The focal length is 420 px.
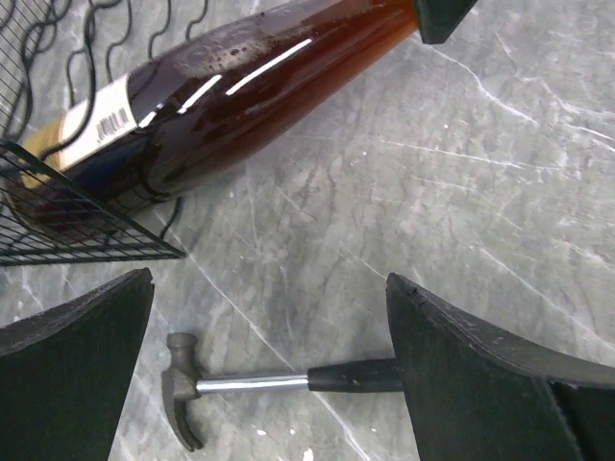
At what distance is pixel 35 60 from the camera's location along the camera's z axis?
15.46 inches

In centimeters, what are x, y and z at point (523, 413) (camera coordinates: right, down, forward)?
(3.4, 2.9, 6.7)

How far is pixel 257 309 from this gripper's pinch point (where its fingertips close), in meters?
0.114

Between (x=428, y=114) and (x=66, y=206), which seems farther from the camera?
(x=428, y=114)

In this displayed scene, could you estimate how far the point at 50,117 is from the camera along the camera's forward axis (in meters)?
0.358

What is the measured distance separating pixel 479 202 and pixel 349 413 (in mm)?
146

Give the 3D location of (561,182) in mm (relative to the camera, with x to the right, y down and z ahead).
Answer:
(151, -28, 253)

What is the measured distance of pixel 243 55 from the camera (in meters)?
0.206

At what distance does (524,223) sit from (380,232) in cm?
8.3

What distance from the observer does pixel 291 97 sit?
0.214 m

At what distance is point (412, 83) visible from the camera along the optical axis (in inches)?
11.83

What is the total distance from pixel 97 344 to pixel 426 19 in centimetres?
19.3

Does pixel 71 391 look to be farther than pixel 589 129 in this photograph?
No

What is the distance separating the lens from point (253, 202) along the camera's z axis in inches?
11.29

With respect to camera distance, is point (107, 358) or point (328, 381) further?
point (328, 381)

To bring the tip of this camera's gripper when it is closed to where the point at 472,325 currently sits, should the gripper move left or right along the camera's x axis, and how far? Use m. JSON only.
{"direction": "right", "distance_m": 0.053}

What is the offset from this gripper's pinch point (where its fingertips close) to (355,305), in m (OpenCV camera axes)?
(0.042, 0.026, 0.099)

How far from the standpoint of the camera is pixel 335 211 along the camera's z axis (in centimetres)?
27.3

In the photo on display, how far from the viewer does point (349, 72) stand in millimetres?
215

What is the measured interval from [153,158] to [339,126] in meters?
0.136

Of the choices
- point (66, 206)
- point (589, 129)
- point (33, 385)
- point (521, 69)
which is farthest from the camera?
point (521, 69)

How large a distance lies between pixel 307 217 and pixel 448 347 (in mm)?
186

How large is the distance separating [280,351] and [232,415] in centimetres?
4.5

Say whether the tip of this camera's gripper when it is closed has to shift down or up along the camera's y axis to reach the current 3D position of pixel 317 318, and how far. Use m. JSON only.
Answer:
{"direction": "down", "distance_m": 0.034}

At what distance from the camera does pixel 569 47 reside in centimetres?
28.8

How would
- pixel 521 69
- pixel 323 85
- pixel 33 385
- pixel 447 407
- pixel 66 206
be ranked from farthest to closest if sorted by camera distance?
1. pixel 521 69
2. pixel 66 206
3. pixel 323 85
4. pixel 447 407
5. pixel 33 385

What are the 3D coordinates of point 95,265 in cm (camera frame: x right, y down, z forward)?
(-15.3, 2.5, 29.1)
